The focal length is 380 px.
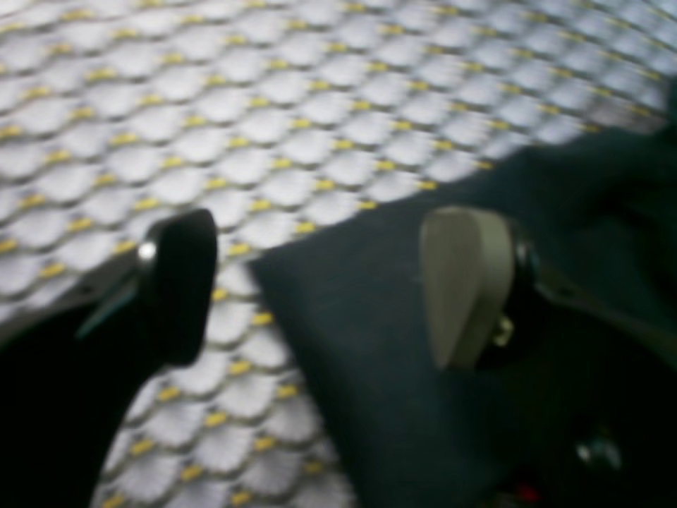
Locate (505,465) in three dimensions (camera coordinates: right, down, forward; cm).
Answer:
(8.1, 10.2, 18.6)

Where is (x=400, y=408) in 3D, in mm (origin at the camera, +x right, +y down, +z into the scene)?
(30, 77, 192)

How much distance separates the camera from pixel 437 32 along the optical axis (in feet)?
0.786

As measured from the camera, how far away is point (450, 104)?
23.3 cm

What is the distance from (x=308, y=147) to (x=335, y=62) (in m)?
0.057

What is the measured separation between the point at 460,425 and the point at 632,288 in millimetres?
115

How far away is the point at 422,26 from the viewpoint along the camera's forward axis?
0.786ft

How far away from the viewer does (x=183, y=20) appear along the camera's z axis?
224 millimetres

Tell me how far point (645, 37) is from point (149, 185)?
1.062ft

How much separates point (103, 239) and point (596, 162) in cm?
26.1

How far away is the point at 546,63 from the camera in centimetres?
24.3

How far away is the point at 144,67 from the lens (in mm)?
216

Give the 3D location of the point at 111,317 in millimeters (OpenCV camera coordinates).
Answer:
(-42, 12, 69)

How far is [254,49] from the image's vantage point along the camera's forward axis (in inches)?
8.88

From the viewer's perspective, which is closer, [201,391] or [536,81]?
[201,391]

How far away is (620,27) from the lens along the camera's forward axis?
25.4 centimetres

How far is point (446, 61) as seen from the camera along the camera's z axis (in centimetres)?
23.7

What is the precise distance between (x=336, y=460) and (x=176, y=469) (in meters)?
0.078

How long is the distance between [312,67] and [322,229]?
0.330ft

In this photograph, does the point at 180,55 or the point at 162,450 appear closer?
the point at 162,450

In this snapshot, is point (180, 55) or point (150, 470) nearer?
point (150, 470)
